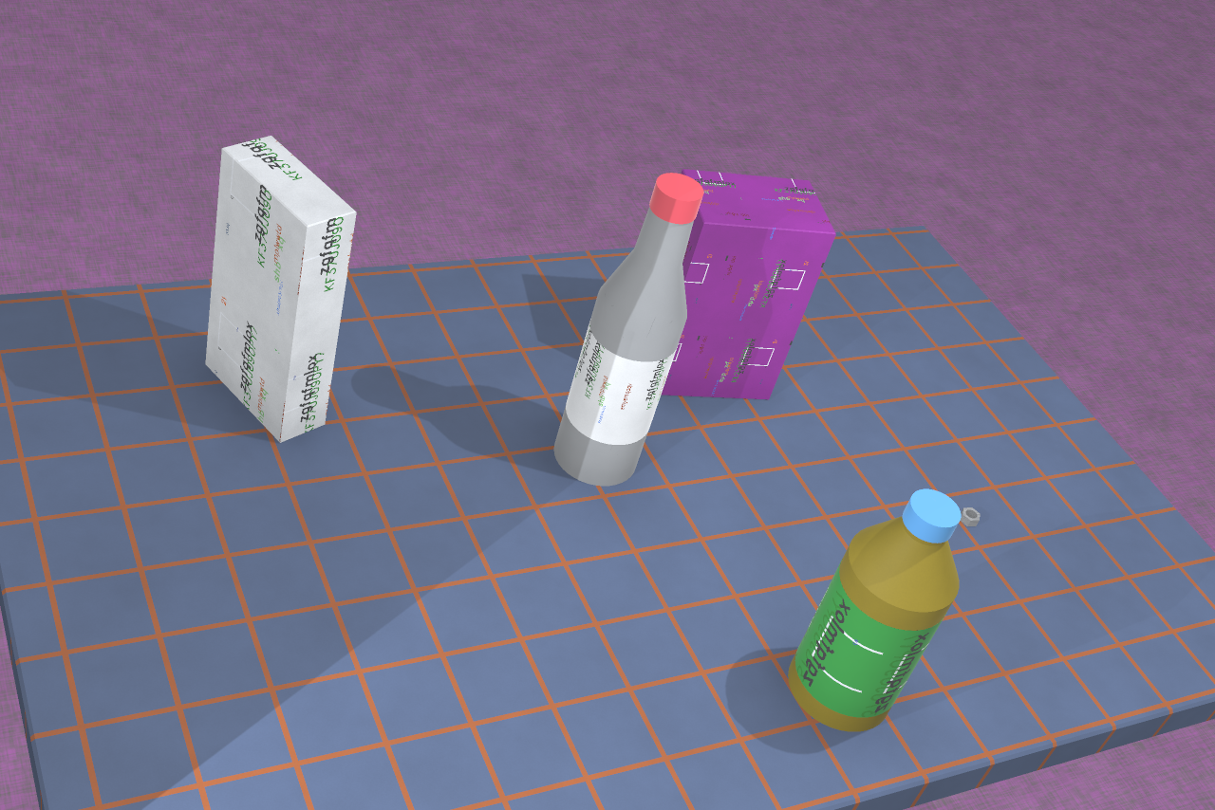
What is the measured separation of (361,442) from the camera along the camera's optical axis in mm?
1017

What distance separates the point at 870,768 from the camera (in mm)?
911

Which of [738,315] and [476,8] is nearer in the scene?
[738,315]

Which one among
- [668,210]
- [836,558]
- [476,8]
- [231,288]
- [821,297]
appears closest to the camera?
[668,210]

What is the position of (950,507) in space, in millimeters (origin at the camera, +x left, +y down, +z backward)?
(-195, 58, -850)

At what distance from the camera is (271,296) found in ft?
3.09

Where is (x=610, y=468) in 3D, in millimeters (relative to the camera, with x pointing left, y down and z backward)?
(-2, 43, -1030)

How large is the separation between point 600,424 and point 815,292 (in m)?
0.35

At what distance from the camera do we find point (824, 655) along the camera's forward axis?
0.90 meters

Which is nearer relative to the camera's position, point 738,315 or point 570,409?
point 570,409

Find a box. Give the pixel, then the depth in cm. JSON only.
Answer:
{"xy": [746, 283], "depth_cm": 106.8}

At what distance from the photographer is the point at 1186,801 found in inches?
69.80

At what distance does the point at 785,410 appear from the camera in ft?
3.77

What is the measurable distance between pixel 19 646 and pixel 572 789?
32.0 cm

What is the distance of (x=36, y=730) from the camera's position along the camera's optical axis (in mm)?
799

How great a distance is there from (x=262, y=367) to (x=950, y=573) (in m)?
0.46

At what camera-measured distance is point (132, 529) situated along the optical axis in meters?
0.92

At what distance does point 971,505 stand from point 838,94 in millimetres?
1932
